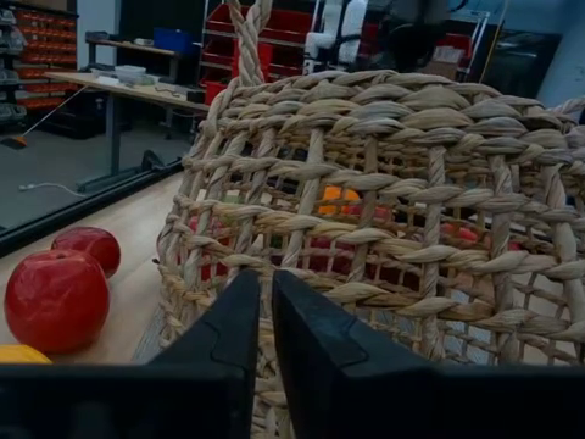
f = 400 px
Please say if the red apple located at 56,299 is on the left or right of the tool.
left
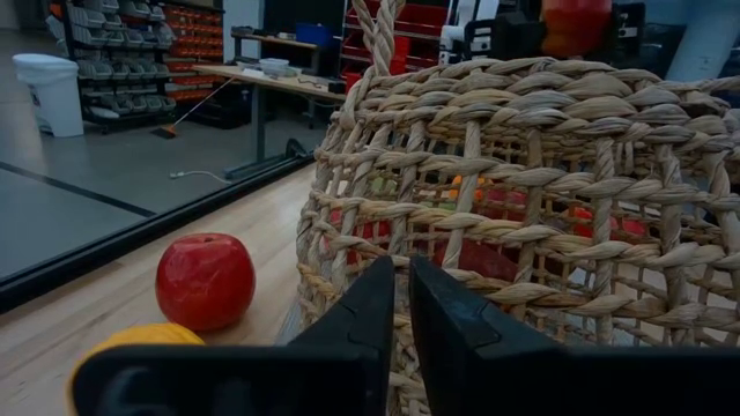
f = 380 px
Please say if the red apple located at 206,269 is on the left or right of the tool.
left
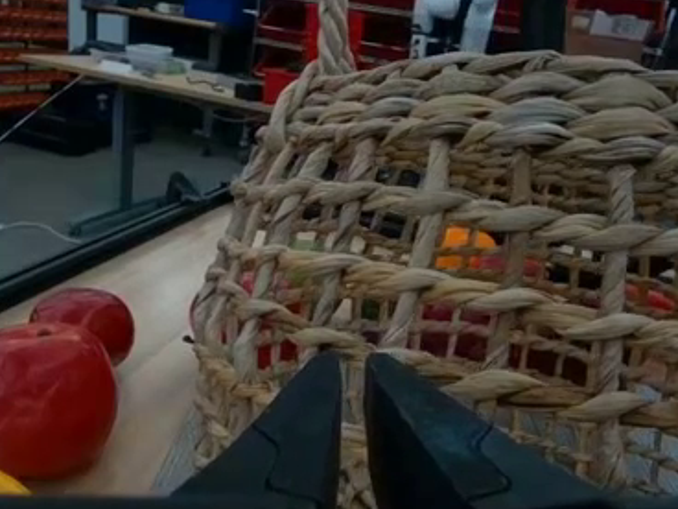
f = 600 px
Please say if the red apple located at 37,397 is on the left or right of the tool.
left
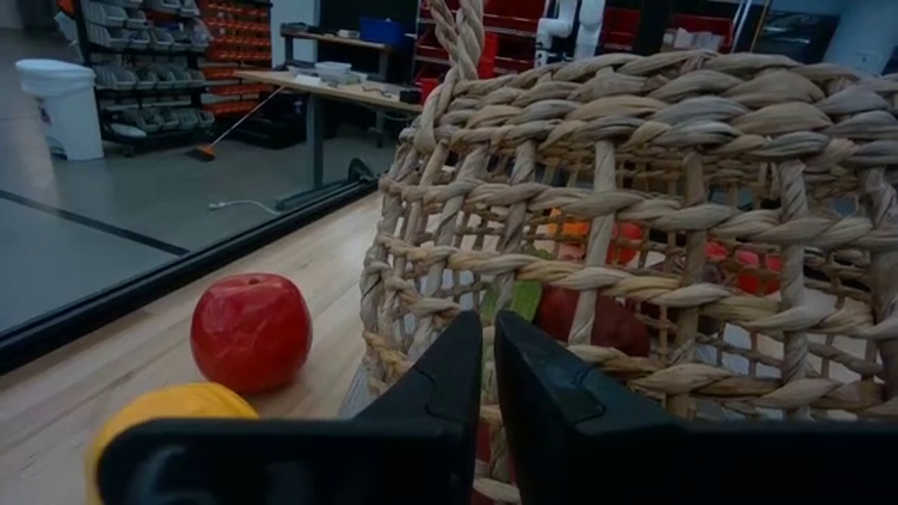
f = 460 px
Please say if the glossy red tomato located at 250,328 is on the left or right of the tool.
left
